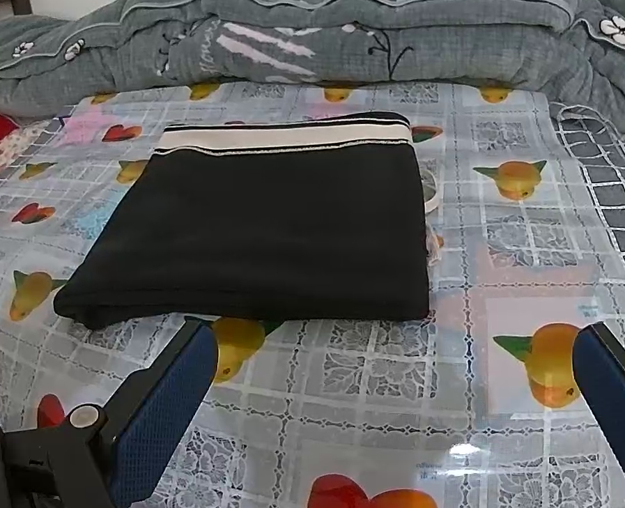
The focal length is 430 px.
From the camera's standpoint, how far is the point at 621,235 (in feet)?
1.10

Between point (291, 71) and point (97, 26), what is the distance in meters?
0.49

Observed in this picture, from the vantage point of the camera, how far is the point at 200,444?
280 millimetres

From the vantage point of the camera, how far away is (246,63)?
65.0cm

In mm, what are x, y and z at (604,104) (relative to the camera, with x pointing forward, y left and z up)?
(491, -415, 210)

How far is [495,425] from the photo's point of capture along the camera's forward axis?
0.25 metres

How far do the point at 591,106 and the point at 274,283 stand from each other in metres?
0.51

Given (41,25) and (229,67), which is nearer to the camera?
(229,67)

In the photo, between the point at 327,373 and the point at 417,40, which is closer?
the point at 327,373

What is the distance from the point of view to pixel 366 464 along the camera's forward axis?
0.26 meters

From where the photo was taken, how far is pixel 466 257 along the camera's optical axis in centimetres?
35.3

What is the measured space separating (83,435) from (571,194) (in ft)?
1.52

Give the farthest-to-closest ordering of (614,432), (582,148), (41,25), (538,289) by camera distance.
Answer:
(41,25)
(582,148)
(538,289)
(614,432)

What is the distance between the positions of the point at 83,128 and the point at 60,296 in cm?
49.4

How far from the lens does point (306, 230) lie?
36.7cm

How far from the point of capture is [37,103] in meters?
0.78

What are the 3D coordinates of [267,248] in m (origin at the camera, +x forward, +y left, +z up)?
(0.357, 0.037, 0.004)

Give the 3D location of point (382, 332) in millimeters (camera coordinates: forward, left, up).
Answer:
(314, -51, -58)

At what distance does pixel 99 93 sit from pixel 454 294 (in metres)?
0.81

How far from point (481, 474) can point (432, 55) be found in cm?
54.8

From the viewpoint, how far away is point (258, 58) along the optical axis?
637mm

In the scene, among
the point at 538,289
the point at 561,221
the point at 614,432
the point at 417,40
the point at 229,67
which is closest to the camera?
the point at 614,432
